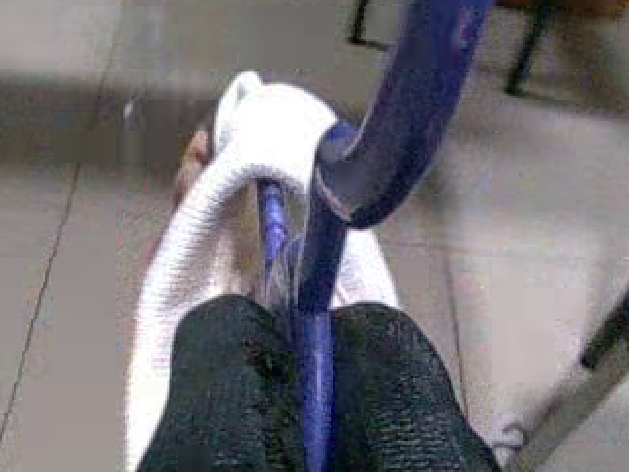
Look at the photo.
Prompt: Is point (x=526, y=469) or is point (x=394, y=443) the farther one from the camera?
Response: Point (x=526, y=469)

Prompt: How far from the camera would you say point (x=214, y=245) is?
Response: 0.123 meters

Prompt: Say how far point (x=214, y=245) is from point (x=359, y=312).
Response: 0.044 meters

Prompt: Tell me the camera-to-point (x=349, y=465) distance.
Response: 0.067 meters

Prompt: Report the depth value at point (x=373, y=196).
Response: 0.062 meters

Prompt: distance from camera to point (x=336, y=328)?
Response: 0.084 meters

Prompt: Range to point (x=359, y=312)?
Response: 0.085 meters

